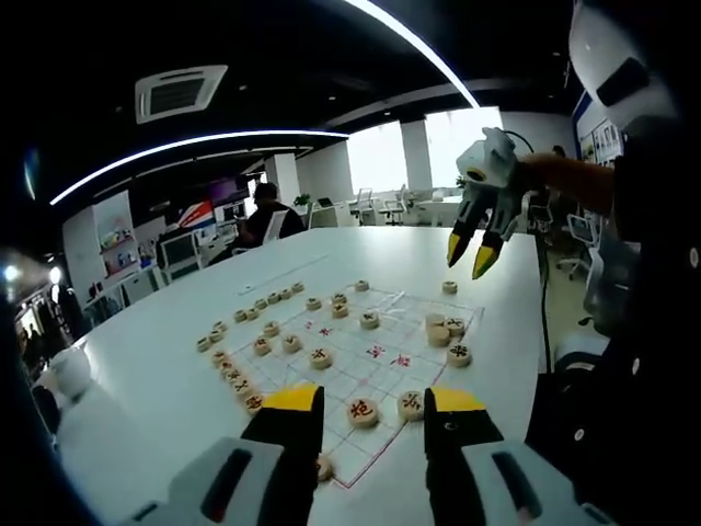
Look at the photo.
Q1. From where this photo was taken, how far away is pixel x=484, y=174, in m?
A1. 0.235 meters

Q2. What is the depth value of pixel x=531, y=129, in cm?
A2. 269.2 centimeters

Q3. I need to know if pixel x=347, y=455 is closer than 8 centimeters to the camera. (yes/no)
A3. No

